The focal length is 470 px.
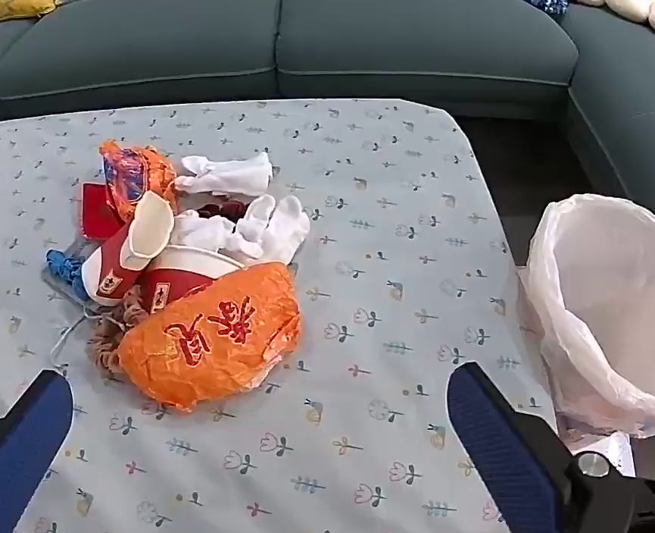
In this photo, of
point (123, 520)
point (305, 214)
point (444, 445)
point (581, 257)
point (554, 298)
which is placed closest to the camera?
point (123, 520)

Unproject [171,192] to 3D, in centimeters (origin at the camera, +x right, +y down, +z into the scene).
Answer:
(-16.6, -7.9, 47.6)

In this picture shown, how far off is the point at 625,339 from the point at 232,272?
0.508 m

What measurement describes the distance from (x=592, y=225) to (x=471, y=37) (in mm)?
606

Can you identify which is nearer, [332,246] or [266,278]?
[266,278]

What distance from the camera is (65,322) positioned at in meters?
0.382

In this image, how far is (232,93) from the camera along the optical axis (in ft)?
3.104

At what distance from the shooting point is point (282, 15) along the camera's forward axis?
0.933 meters

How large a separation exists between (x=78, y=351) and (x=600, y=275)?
1.952 ft

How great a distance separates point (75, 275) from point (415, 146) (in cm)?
40.7

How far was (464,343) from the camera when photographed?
1.276ft

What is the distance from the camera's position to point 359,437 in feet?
1.106

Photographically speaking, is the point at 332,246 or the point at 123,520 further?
the point at 332,246

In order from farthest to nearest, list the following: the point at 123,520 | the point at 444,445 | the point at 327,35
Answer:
the point at 327,35 > the point at 444,445 > the point at 123,520

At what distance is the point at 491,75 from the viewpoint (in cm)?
91.8

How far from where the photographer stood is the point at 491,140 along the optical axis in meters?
1.269

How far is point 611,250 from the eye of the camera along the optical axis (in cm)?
49.8

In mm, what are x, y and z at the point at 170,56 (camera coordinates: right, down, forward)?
(-325, -448, 882)

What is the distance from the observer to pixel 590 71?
863 mm

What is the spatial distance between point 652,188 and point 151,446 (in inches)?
32.76

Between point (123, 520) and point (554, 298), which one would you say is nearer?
point (123, 520)

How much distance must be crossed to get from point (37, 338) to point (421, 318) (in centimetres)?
35.1

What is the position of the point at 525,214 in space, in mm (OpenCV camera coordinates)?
(506, -123, 1102)
